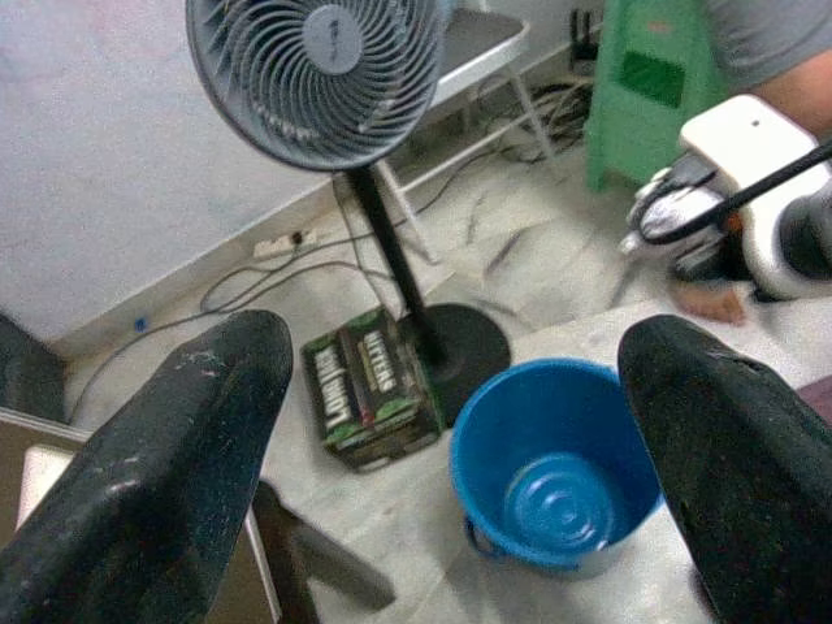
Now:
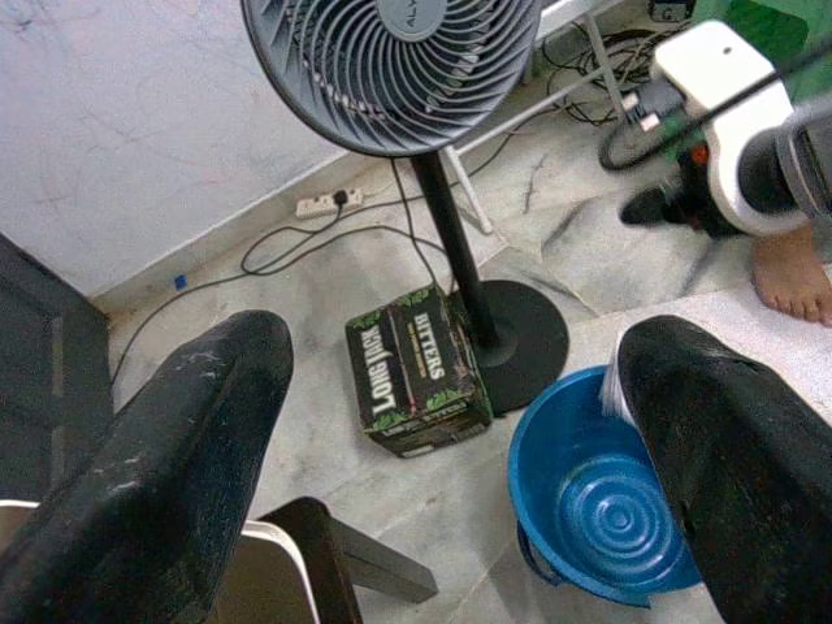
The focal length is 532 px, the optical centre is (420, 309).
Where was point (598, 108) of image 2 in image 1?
[529, 150]
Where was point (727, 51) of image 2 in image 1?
moved
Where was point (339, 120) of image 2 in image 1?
[277, 141]
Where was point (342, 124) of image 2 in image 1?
[279, 144]
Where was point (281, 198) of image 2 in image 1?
[240, 240]
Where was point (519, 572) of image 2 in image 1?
[473, 571]
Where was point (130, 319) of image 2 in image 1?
[88, 362]
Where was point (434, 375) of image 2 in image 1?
[383, 386]
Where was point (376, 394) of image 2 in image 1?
[330, 409]
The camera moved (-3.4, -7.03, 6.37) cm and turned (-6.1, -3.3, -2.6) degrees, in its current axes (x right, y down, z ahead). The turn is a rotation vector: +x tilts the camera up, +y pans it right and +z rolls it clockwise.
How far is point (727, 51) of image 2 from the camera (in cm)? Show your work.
Same point in image 1: it moved, so can't triangulate
Depth by eye ≈ 29.2 cm
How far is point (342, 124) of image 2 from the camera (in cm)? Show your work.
Same point in image 1: (279, 144)
Lens distortion: small
With the camera's turn undone = (279, 144) rotated by (6.1, 3.3, 2.6) degrees = (315, 76)
Shift in y = 76 - 124 = -48 px
Pixels from centre = 76 - 309 = -233 px
Depth = (focal length * move down - pixels from centre * move ahead) / shift = (532 * (-7.03) - (-233) * 6.37) / (-48) = (-3739.96 - (-1484.21)) / (-48) = -2255.75 / (-48) = 47.0 cm
